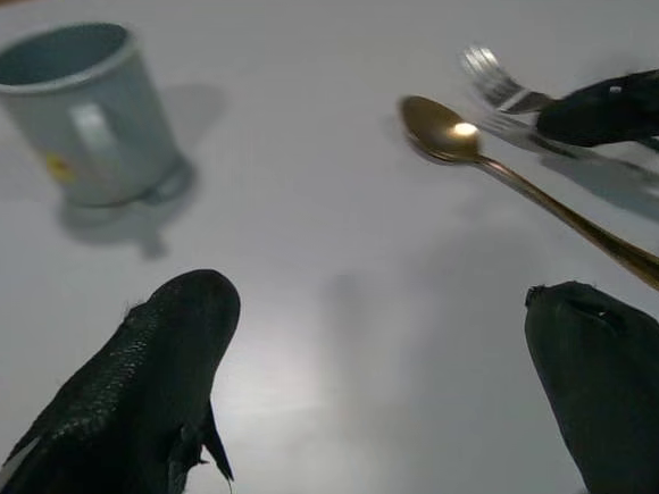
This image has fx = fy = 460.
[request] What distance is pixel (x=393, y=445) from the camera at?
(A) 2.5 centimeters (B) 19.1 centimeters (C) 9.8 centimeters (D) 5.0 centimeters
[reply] (B) 19.1 centimeters
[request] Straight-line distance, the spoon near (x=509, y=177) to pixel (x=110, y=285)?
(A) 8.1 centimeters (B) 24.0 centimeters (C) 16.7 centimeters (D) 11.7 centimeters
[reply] (B) 24.0 centimeters
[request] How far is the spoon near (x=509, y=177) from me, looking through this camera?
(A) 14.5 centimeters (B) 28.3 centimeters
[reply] (B) 28.3 centimeters
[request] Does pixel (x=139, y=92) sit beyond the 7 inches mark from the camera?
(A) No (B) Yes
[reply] (B) Yes
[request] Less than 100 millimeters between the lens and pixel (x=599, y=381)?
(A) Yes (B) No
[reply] (A) Yes
